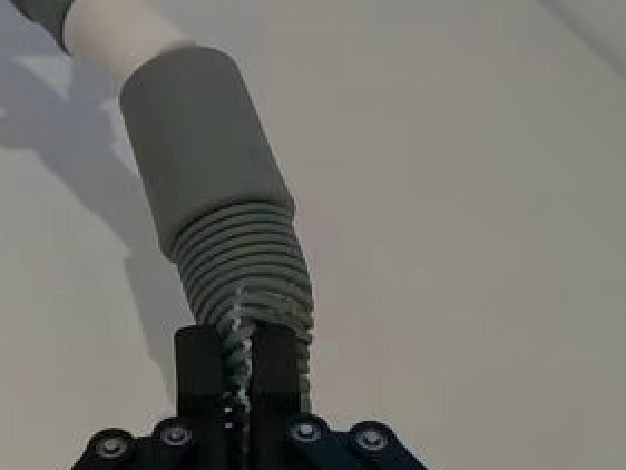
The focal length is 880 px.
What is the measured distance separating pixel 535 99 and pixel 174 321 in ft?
1.08

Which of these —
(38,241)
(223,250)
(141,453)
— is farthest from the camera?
(38,241)

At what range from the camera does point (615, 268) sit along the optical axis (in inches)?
18.13

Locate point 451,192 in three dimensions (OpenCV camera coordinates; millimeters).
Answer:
(68, -21, 452)

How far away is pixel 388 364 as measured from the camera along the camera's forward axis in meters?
0.35

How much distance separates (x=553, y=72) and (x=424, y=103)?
133mm

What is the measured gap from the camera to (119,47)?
0.661 ft

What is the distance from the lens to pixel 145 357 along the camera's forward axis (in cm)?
30.1

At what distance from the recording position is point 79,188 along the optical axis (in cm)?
35.2

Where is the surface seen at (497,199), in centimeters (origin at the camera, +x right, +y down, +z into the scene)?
(9.3, -1.8, 46.5)

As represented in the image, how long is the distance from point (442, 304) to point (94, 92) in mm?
186

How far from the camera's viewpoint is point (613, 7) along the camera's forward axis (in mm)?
662

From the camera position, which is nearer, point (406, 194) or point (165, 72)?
point (165, 72)

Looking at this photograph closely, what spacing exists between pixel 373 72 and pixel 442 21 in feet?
0.35

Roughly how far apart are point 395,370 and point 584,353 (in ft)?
0.33

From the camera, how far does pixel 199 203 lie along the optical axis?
0.17 m

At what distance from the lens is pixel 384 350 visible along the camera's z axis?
35.6 centimetres

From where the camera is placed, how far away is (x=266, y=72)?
1.575 ft

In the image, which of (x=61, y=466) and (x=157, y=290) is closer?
(x=61, y=466)

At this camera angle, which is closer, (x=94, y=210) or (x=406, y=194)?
(x=94, y=210)

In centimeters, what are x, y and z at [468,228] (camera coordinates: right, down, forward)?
(7.4, -0.3, 43.6)

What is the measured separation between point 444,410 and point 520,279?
10.2 cm

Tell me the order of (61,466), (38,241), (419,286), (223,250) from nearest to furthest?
(223,250) → (61,466) → (38,241) → (419,286)
